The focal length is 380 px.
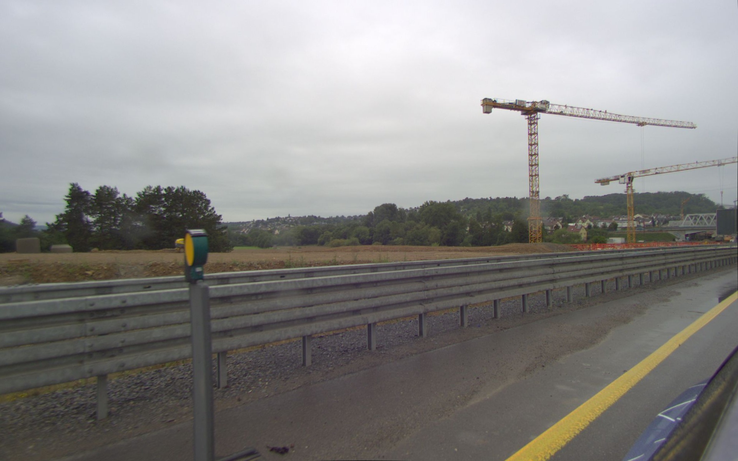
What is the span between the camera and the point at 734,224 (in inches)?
952

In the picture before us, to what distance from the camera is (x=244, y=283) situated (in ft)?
36.4

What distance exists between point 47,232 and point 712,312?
306ft

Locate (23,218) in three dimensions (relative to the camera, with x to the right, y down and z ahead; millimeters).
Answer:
(-63963, -1424, 71578)

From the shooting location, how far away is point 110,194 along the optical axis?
71809mm

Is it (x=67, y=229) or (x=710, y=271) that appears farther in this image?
(x=67, y=229)

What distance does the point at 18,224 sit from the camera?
234 ft

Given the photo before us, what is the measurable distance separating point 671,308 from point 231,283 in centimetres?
1042

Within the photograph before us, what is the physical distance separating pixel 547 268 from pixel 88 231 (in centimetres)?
8415

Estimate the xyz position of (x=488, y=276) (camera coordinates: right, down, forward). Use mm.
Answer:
(2104, 816, 6466)

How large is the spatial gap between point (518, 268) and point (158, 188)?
8234 centimetres

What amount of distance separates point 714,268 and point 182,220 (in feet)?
250

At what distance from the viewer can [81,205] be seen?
72.8m

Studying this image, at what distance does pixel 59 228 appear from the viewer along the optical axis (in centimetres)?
7216

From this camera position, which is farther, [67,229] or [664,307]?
[67,229]

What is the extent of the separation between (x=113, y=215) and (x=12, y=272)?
7296 centimetres

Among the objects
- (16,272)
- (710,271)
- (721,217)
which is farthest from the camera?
(721,217)

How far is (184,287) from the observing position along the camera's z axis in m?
10.2

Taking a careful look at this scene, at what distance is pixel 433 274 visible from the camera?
5.71m

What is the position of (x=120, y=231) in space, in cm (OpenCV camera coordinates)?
(-4476, 91, 7006)

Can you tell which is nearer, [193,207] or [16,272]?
[16,272]

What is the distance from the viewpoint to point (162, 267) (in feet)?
33.9

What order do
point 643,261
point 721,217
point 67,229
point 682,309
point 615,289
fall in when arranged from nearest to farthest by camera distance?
1. point 682,309
2. point 615,289
3. point 643,261
4. point 721,217
5. point 67,229
